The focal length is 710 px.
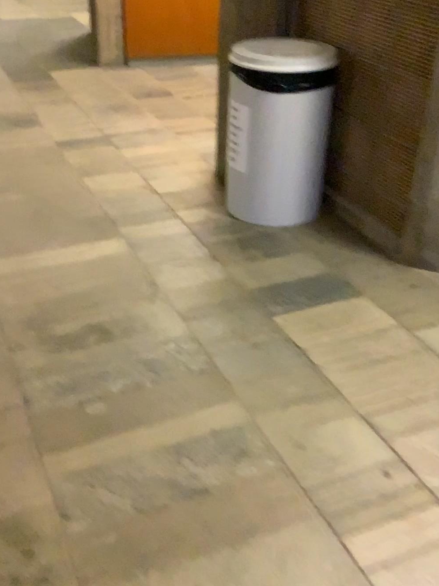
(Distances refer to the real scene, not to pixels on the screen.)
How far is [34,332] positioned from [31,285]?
1.05 feet

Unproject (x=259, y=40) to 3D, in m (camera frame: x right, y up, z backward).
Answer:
(0.19, 1.17, -3.26)

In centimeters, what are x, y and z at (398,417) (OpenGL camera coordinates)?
(52, -37, -211)

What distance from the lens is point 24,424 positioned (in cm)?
205

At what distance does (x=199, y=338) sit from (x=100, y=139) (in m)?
2.14

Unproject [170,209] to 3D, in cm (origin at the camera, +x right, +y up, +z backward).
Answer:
(-23, 40, -333)

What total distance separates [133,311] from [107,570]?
109 centimetres

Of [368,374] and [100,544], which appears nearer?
[100,544]

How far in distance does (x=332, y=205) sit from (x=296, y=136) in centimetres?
50

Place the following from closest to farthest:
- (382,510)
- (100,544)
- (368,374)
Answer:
1. (100,544)
2. (382,510)
3. (368,374)

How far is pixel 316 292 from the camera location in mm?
2717

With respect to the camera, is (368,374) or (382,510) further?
(368,374)

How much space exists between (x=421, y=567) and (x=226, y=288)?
131 centimetres

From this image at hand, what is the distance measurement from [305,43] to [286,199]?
2.36 feet

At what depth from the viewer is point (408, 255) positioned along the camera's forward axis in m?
2.88

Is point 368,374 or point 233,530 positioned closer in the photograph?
point 233,530

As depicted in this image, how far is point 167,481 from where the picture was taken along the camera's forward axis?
6.15 feet

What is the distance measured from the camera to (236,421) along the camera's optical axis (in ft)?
6.83

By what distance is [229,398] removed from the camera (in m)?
2.18

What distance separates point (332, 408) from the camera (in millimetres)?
2140

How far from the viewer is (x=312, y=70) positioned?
2.83 m

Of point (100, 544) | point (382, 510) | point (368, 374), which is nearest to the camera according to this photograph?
point (100, 544)

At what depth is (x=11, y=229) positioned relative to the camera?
10.2 feet
